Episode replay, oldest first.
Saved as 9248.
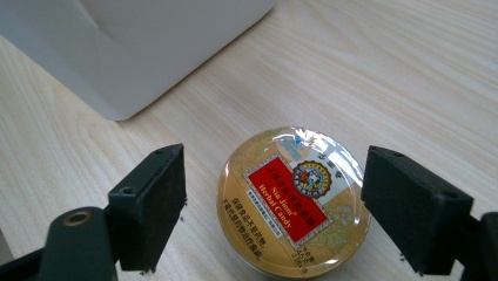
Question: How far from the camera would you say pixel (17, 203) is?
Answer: about 15.2 cm

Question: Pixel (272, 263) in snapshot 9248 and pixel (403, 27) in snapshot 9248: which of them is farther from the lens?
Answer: pixel (403, 27) in snapshot 9248

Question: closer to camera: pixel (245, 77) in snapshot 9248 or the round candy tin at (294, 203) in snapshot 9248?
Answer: the round candy tin at (294, 203) in snapshot 9248

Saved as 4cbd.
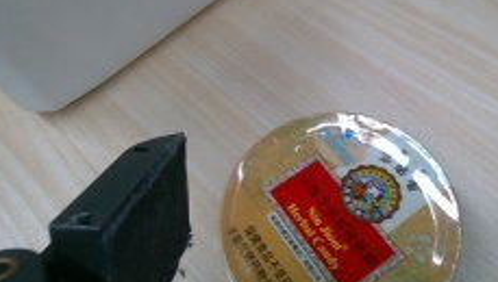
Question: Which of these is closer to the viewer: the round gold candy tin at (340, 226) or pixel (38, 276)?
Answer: pixel (38, 276)

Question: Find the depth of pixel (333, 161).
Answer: about 14.2 cm

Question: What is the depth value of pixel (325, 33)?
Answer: about 19.7 cm

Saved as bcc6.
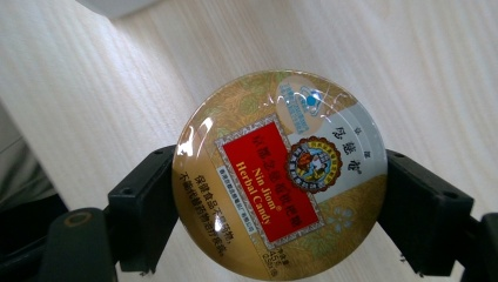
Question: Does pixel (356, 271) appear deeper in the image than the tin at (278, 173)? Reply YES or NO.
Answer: YES

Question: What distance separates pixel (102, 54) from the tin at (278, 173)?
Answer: about 14.2 cm

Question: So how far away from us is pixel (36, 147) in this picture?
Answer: about 16.2 cm

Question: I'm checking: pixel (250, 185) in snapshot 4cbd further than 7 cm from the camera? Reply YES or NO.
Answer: YES

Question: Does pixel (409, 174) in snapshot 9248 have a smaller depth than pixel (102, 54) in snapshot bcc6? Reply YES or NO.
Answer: YES

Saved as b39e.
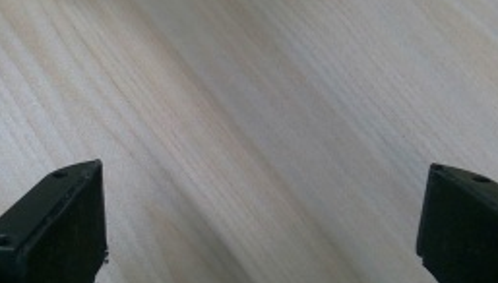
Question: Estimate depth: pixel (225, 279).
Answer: about 12.9 cm

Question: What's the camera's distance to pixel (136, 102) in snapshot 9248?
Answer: about 15.7 cm

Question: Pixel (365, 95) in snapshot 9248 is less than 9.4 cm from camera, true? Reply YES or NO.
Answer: NO

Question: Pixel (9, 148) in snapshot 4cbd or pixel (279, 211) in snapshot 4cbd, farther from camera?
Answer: pixel (9, 148) in snapshot 4cbd

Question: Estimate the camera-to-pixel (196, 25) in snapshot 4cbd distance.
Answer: about 20.6 cm

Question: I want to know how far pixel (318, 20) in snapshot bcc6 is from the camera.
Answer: about 16.2 cm

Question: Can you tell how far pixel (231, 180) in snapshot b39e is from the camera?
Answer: about 13.5 cm

